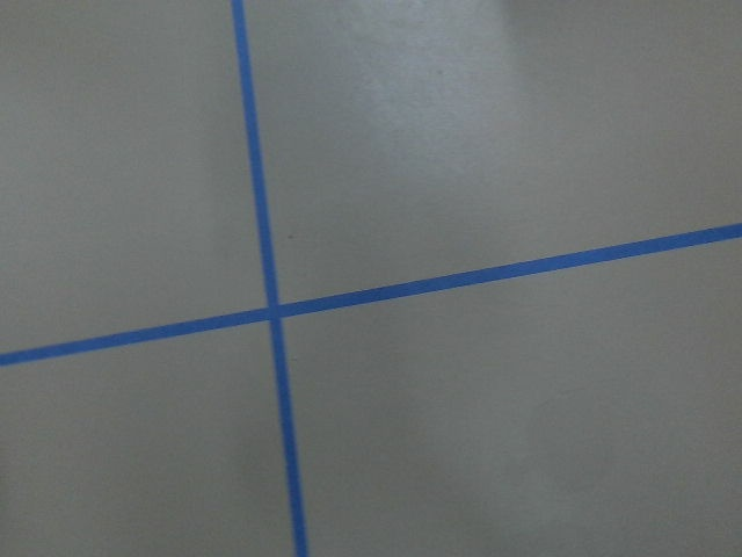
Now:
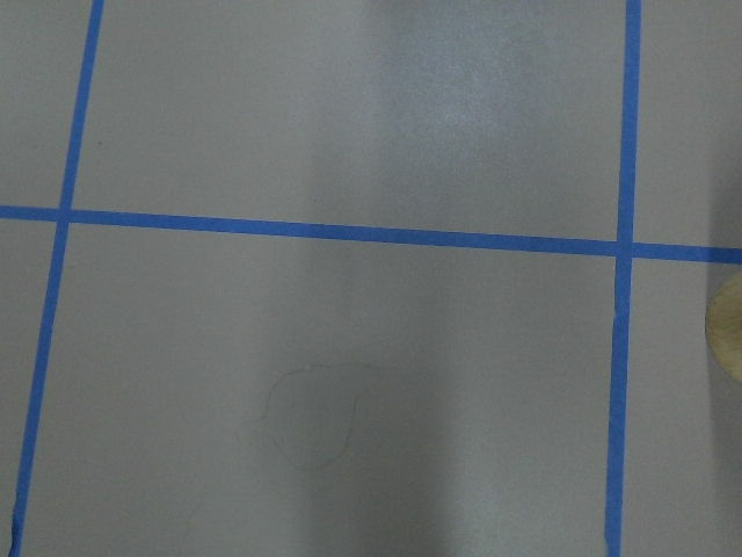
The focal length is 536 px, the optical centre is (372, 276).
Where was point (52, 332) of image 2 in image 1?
[296, 425]
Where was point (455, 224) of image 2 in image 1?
[655, 231]
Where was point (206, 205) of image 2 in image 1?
[412, 270]
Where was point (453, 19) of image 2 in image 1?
[596, 46]
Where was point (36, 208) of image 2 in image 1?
[244, 312]
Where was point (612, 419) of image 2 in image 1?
out of view
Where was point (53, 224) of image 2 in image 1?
[267, 323]
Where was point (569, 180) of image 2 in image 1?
out of view
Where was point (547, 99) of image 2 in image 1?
[705, 98]
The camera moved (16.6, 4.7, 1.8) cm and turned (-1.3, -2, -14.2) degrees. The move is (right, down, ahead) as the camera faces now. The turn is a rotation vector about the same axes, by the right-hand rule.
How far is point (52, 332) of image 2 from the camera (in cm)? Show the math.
In image 1: (296, 425)
Lens distortion: small
Without the rotation = (296, 425) rotated by (1.3, 2, 14.2) degrees = (283, 391)
Disparity in x = 283 - 52 = 231 px
Pixels from centre = 283 - 372 = -89 px
Depth = (focal length × move right - pixels from centre × move ahead) / disparity = (536 × 16.6 - (-89) × 1.8) / 231 = (8897.6 - (-160.2)) / 231 = 9057.8 / 231 = 39.2 cm
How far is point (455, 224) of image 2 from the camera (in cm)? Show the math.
In image 1: (655, 231)
Lens distortion: small
Without the rotation = (655, 231) rotated by (1.3, 2, 14.2) degrees = (683, 292)
Disparity in x = 683 - 455 = 228 px
Pixels from centre = 683 - 372 = 311 px
Depth = (focal length × move right - pixels from centre × move ahead) / disparity = (536 × 16.6 - 311 × 1.8) / 228 = (8897.6 - 559.8) / 228 = 8337.8 / 228 = 36.6 cm
